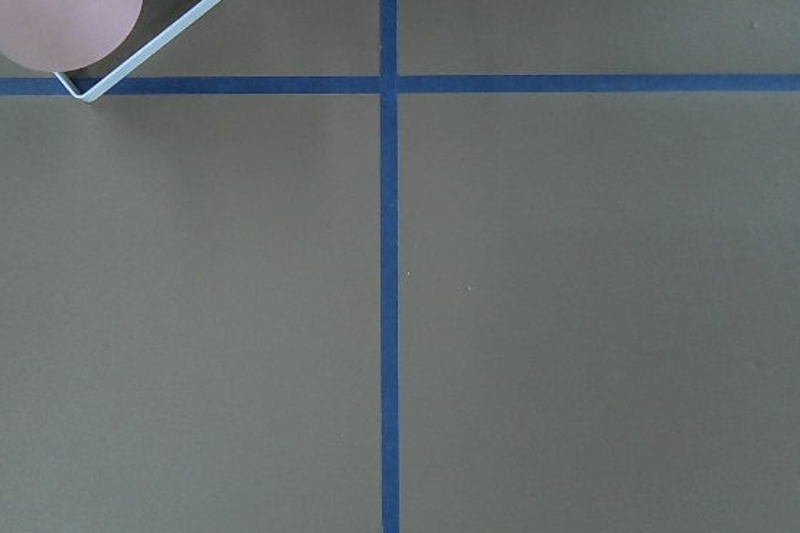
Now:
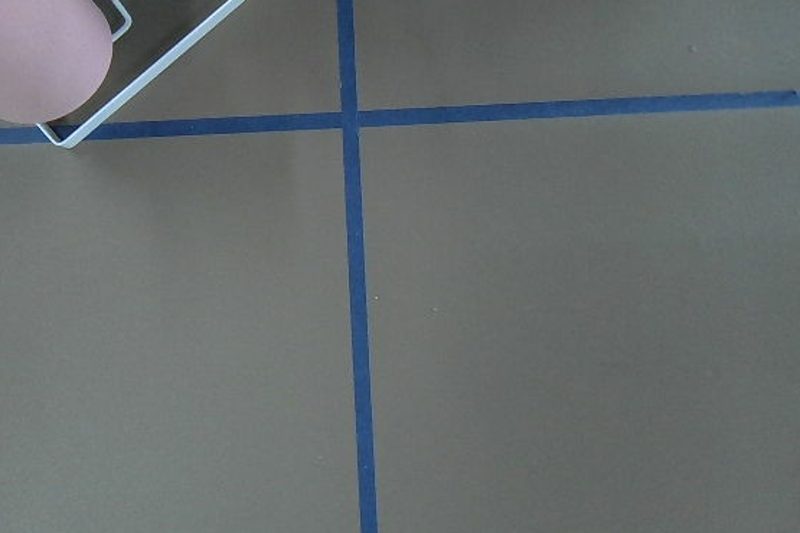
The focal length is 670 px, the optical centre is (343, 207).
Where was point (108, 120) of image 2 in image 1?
[132, 74]
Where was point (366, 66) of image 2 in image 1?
[408, 29]
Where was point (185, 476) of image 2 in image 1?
[200, 450]
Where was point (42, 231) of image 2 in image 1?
[58, 188]
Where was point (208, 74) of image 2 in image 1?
[239, 29]
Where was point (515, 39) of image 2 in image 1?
[568, 6]
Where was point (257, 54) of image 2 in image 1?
[292, 10]
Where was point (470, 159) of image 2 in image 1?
[514, 132]
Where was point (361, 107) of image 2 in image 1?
[400, 71]
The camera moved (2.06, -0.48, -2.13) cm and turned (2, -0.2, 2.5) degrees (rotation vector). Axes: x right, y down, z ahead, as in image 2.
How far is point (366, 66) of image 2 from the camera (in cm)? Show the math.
In image 1: (408, 29)
Lens distortion: small
With the camera's turn undone = (408, 29) rotated by (-2, 0.2, -2.5) degrees = (403, 51)
Parallax in x = 403 - 366 = 37 px
Pixels from centre = 403 - 343 = 60 px
Depth = (focal length · move right - pixels from centre · move ahead) / parallax = (670 · 2.06 - 60 · (-2.13)) / 37 = (1380.2 - (-127.8)) / 37 = 1508 / 37 = 40.8 cm
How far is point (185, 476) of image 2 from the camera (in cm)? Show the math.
In image 1: (200, 450)
Lens distortion: small
With the camera's turn undone = (200, 450) rotated by (-2, 0.2, -2.5) degrees = (212, 483)
Parallax in x = 212 - 185 = 27 px
Pixels from centre = 212 - 343 = -131 px
Depth = (focal length · move right - pixels from centre · move ahead) / parallax = (670 · 2.06 - (-131) · (-2.13)) / 27 = (1380.2 - 279.03) / 27 = 1101.17 / 27 = 40.8 cm
